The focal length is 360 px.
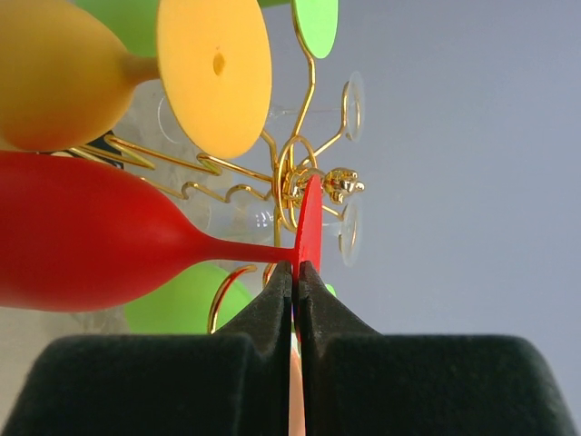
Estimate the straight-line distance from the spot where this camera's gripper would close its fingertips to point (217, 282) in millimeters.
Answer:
165

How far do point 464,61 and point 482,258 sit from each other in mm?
297

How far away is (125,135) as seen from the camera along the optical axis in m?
0.455

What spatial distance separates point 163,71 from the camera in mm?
111

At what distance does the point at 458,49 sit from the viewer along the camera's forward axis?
0.511 meters

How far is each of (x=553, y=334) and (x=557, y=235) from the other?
155 millimetres

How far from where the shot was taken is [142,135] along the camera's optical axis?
1.570ft

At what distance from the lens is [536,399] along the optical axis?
0.098ft

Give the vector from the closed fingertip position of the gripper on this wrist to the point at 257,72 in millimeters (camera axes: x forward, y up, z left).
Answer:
(15, 86, 17)

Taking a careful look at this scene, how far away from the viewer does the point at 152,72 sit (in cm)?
16.6

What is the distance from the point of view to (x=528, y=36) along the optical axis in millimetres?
478

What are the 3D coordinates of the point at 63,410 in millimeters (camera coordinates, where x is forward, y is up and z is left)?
(30, -16, 20)

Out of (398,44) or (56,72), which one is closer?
(56,72)

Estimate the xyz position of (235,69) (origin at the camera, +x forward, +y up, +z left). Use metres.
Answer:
(0.152, 0.066, 0.026)

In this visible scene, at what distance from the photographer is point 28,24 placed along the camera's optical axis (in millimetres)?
151

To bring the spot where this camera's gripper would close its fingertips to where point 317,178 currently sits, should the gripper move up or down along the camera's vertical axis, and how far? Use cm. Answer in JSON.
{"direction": "up", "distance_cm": 3.6}

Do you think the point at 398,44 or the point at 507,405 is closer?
the point at 507,405

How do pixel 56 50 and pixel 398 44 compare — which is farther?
pixel 398 44

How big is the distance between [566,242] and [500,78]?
25.4 cm

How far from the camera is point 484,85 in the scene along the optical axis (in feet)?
1.669

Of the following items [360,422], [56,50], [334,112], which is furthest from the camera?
[334,112]

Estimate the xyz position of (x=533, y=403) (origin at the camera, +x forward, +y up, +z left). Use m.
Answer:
(0.030, -0.015, -0.020)

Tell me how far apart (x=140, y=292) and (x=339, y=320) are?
0.101 metres

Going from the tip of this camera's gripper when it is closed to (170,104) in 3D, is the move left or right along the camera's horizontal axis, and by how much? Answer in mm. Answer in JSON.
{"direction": "left", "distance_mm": 41}

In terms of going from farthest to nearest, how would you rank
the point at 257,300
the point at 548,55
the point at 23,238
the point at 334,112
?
the point at 334,112
the point at 548,55
the point at 23,238
the point at 257,300

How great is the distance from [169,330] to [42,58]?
0.213 meters

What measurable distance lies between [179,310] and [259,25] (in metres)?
0.219
